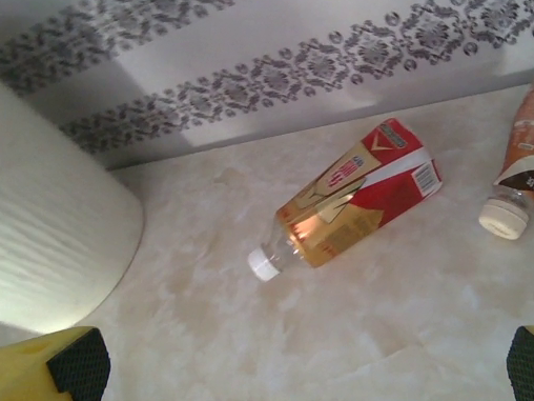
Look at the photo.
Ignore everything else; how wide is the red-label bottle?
2.6in

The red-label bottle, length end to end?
7.1in

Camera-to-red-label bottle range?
13.3in

